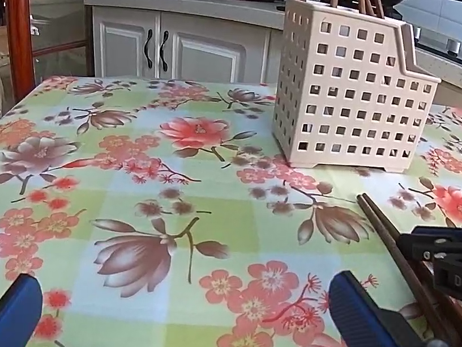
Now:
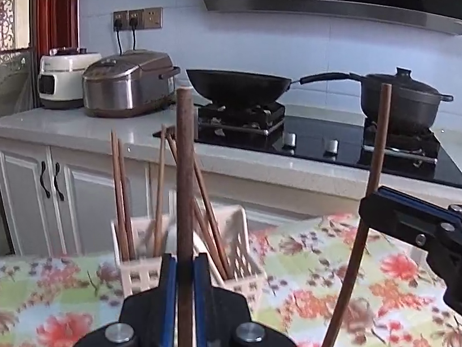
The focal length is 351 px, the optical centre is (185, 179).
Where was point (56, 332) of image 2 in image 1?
[185, 130]
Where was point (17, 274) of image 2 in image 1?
[133, 87]
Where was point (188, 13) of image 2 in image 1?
out of view
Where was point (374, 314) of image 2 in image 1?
out of view
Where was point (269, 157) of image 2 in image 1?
hidden
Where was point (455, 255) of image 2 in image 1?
on the gripper
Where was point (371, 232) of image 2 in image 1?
out of view
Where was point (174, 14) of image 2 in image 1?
out of view
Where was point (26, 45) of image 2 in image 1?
out of view
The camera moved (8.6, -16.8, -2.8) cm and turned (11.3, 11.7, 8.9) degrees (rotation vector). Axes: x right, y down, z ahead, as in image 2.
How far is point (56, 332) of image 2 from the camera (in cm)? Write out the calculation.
Match in image 1: (185, 130)
Lens distortion: too large to triangulate
Estimated depth ≈ 39.4 cm
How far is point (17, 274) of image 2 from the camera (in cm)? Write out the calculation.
Match in image 1: (133, 87)
Lens distortion: too large to triangulate
Estimated depth ≈ 50.1 cm
